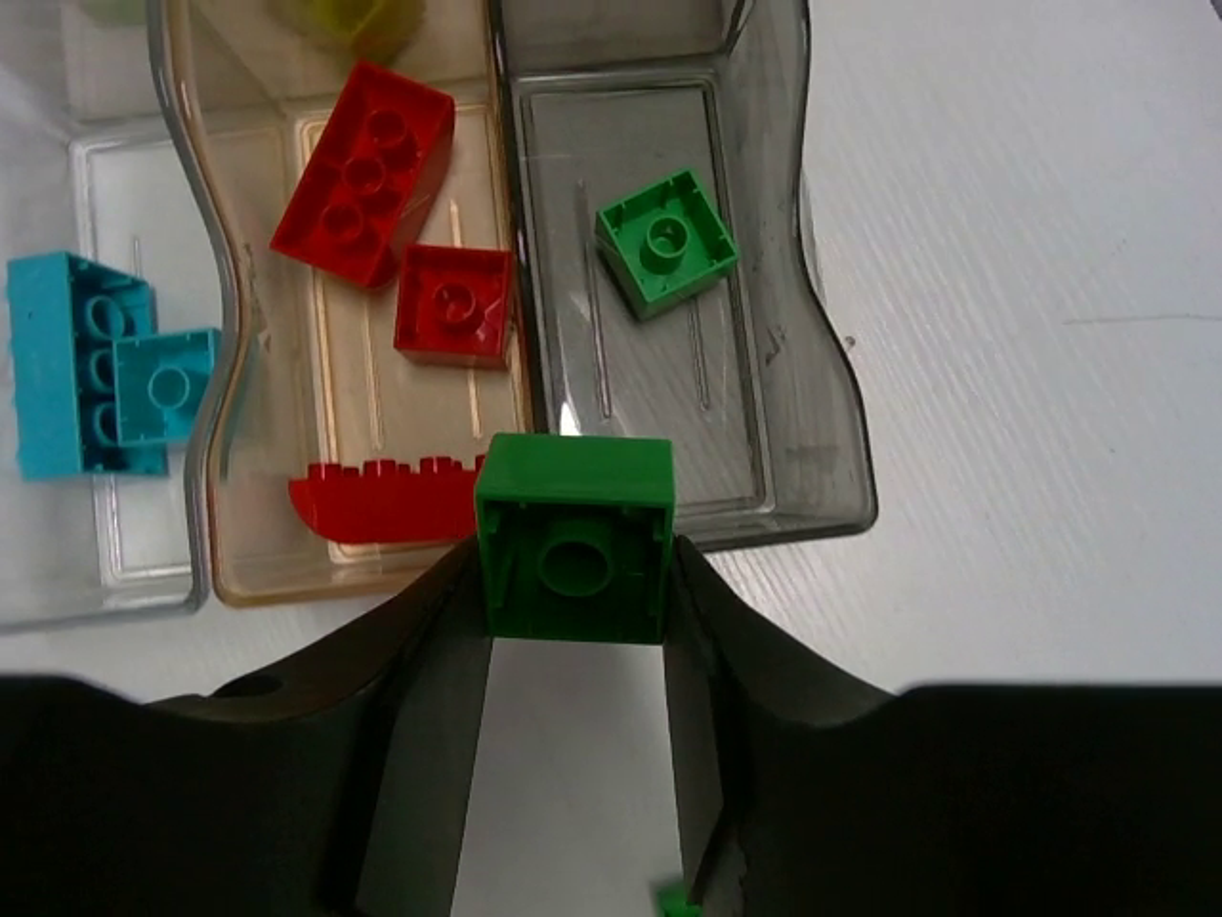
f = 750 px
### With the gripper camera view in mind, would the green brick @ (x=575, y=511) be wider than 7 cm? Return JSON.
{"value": false}

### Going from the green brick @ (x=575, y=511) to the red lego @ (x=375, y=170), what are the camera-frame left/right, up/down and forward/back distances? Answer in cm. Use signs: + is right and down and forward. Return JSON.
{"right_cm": -6.5, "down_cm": -9.6, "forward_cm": 9.3}

